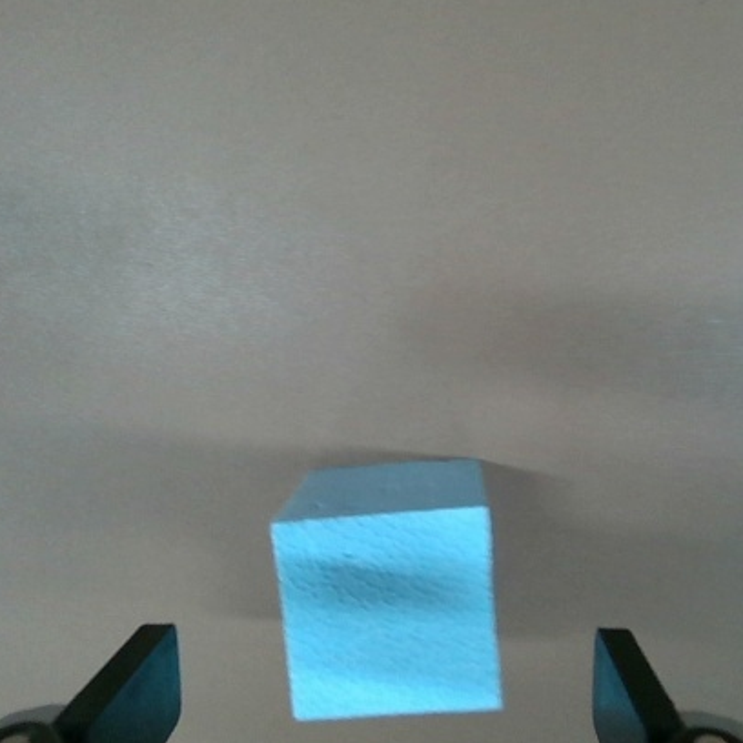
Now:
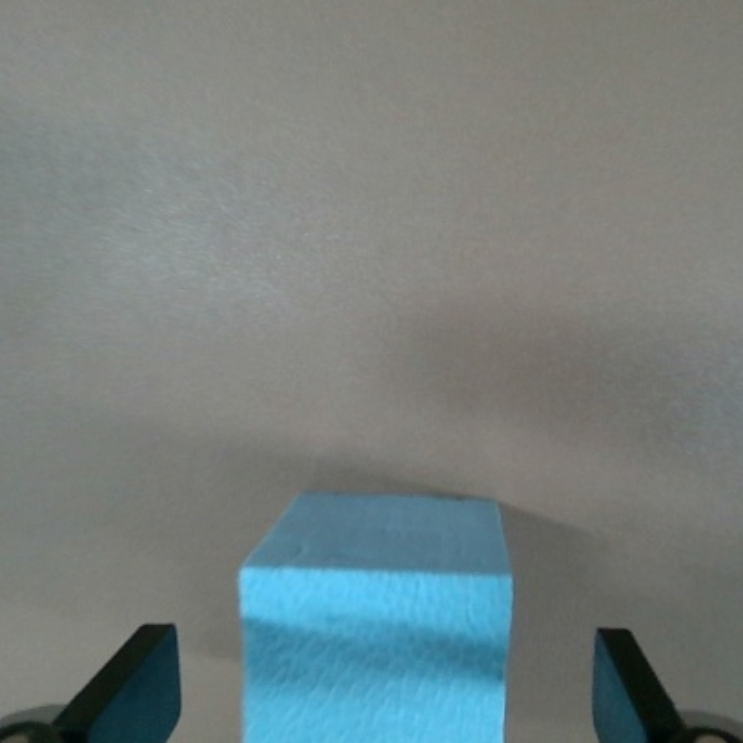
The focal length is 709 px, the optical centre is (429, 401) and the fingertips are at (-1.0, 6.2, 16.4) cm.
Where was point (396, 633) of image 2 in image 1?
[399, 561]
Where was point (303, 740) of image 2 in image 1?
[335, 656]
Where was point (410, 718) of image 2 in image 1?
[419, 629]
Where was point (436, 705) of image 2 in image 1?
[439, 616]
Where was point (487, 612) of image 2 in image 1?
[471, 538]
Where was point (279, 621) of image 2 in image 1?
[306, 562]
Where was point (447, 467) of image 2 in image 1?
[432, 436]
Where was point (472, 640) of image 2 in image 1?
[461, 561]
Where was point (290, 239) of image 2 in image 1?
[280, 258]
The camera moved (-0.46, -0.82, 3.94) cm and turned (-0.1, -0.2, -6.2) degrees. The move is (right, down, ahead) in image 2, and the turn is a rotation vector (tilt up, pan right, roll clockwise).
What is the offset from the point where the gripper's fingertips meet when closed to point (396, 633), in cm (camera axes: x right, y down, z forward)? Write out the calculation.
Same point in image 1: (399, 561)
Lens distortion: small
Corrected for the turn = (399, 561) rotated by (0.1, 0.2, 6.2) degrees = (384, 556)
Parallax in y = 556 - 633 = -77 px
Pixels from centre = 556 - 401 = 155 px
Depth = (focal length · move down - pixels from centre · move ahead) / parallax = (709 · (-0.82) - 155 · 3.94) / (-77) = (-581.38 - 610.7) / (-77) = -1192.08 / (-77) = 15.5 cm
Right of the camera = (x - centre x) · depth / focal length = (396 - 429) · 15.5 / 709 = -0.7 cm
Down from the camera = (y - centre y) · depth / focal length = (633 - 401) · 15.5 / 709 = 5.1 cm
Offset = (right, down, depth) - fingertips = (-0.7, 5.1, 15.5) - (-1.0, 6.2, 16.4) = (0.3, -1.1, -0.9) cm
Between the fingers? maybe
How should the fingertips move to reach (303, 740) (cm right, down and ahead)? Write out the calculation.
Same point in image 1: (335, 656)
Lens distortion: small
Corrected for the turn = (335, 656) rotated by (0.1, 0.2, 6.2) degrees = (311, 643)
Parallax in y = 643 - 740 = -97 px
Pixels from centre = 643 - 401 = 242 px
Depth = (focal length · move down - pixels from centre · move ahead) / parallax = (709 · (-0.82) - 242 · 3.94) / (-97) = (-581.38 - 953.48) / (-97) = -1534.86 / (-97) = 15.8 cm
Right of the camera = (x - centre x) · depth / focal length = (303 - 429) · 15.8 / 709 = -2.8 cm
Down from the camera = (y - centre y) · depth / focal length = (740 - 401) · 15.8 / 709 = 7.6 cm
Offset = (right, down, depth) - fingertips = (-2.8, 7.6, 15.8) - (-1.0, 6.2, 16.4) = (-1.8, 1.4, -0.6) cm
Between the fingers? maybe
